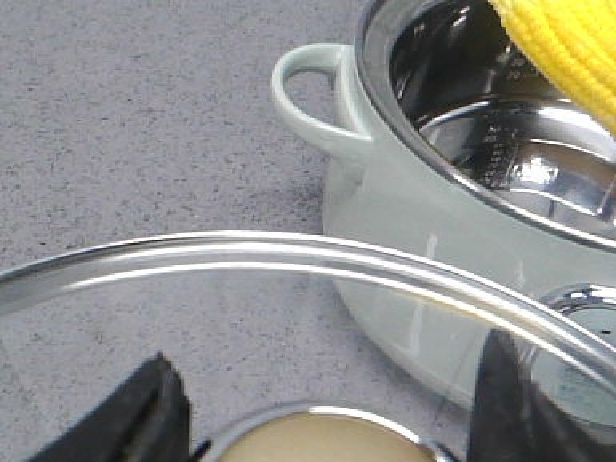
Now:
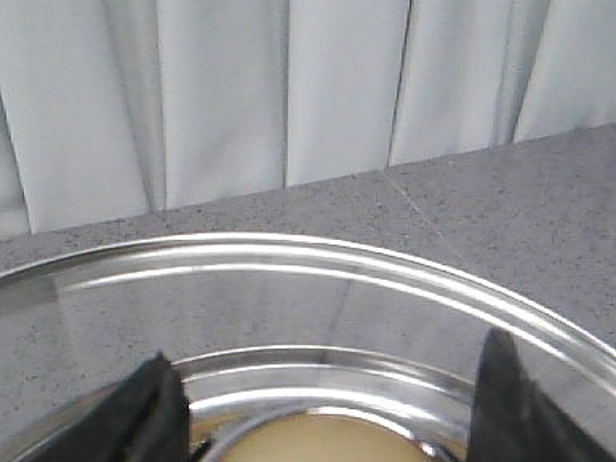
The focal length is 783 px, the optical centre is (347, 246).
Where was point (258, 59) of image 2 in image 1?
out of view
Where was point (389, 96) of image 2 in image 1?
out of view
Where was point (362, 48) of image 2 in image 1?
out of view
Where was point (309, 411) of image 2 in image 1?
moved
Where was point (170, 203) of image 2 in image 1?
out of view
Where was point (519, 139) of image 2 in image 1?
out of view
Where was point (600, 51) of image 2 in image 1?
out of view
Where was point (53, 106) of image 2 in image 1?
out of view
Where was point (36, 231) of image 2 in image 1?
out of view
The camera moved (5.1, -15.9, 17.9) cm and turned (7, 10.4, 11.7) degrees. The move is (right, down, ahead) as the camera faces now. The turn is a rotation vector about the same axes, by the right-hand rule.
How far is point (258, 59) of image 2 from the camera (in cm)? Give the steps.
Match in image 1: out of view, so can't triangulate
Depth: about 55.6 cm
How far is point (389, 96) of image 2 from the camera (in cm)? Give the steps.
Match in image 1: out of view, so can't triangulate
Depth: about 61.6 cm
